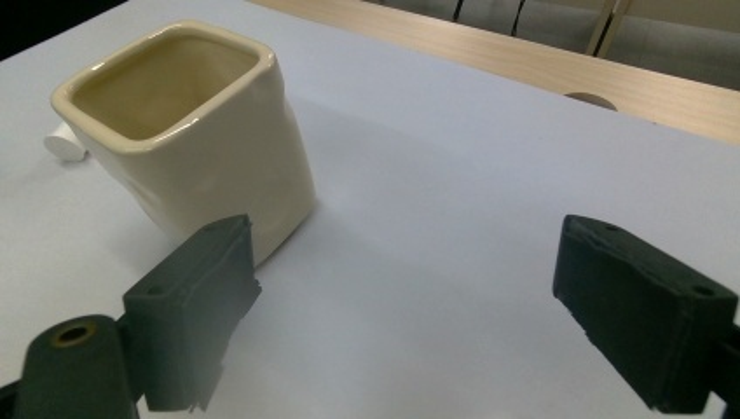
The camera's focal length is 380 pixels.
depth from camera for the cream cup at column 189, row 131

5.6 in

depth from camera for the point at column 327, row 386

7.2 in

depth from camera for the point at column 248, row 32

15.9 in

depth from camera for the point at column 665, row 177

9.5 in

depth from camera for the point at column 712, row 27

42.6 in

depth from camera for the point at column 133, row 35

16.7 in

